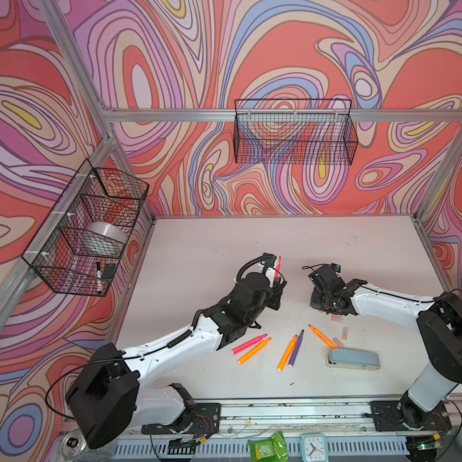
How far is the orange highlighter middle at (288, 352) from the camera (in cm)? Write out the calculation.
Real span ≈ 12.0 cm
Opposite edges: (279, 371), (296, 334)
Span in the image = √((296 - 279)² + (371 - 334)²) = 41 px
Focal length ≈ 280 px
Depth = focal length × real span / span in the image = 280 × 12.0 / 41 = 82.0 cm
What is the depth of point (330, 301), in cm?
67.7
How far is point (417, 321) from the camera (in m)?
0.485
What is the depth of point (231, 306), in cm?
63.0
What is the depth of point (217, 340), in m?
0.557
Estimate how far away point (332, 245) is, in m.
1.133
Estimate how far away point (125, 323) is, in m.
0.921
